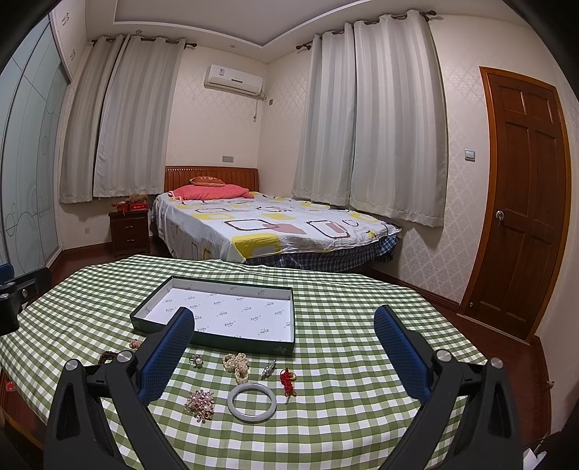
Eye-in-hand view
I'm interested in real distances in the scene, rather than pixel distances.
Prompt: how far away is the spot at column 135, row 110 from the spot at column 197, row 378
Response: Roughly 2.72 m in a straight line.

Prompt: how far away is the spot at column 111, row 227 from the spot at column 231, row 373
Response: Roughly 2.23 m in a straight line.

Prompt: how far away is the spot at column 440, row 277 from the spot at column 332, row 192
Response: Roughly 1.24 m in a straight line.

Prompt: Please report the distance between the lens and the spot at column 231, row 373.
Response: Around 0.30 m.

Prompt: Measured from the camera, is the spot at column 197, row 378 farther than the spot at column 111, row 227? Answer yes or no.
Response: No.

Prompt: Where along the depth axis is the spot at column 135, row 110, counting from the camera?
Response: 1.72 m.

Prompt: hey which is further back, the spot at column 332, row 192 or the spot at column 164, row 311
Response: The spot at column 332, row 192 lies farther out.

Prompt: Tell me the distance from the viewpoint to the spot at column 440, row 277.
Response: About 1.39 m from the camera.

